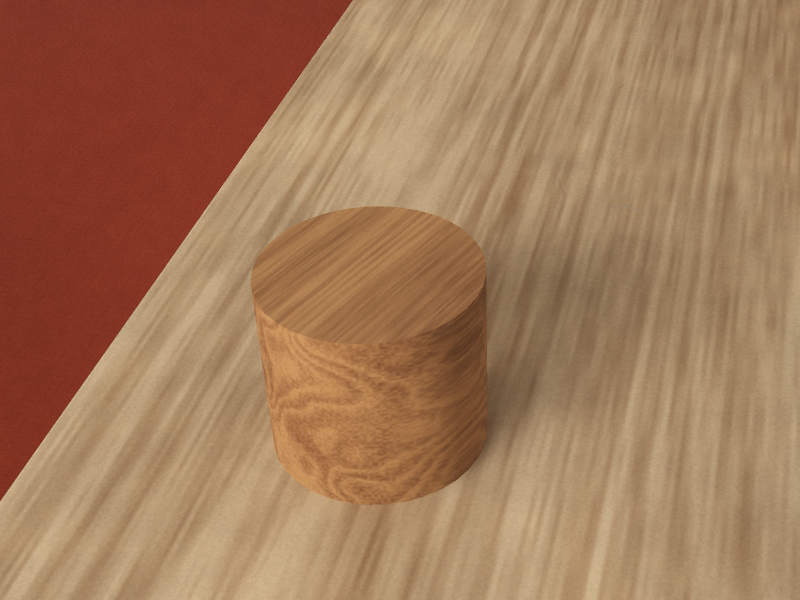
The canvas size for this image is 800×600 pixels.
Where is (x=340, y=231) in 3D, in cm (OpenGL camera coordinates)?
(-1.3, 1.5, -28.9)

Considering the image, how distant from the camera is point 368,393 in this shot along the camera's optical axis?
26.4 cm

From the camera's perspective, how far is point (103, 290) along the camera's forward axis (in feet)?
5.294

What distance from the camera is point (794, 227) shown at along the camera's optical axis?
0.362 metres

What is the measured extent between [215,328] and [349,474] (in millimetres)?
75

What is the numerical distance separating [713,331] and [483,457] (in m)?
0.074

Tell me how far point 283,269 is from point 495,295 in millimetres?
82

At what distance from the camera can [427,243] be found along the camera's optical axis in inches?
11.17

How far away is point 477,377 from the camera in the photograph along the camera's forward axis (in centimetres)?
28.0

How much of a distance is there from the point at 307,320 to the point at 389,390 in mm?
22

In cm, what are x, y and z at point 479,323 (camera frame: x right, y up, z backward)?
(1.7, -0.5, -27.3)

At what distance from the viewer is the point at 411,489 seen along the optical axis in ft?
0.927

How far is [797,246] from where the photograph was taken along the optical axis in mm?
354

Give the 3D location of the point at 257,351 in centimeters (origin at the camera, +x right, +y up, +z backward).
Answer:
(-3.6, -1.3, -32.9)

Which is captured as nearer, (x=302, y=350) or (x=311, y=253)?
(x=302, y=350)

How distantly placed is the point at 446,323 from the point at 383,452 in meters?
0.033

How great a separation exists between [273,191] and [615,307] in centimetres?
11.4

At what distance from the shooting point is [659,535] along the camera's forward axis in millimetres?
273

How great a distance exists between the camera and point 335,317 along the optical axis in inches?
10.39
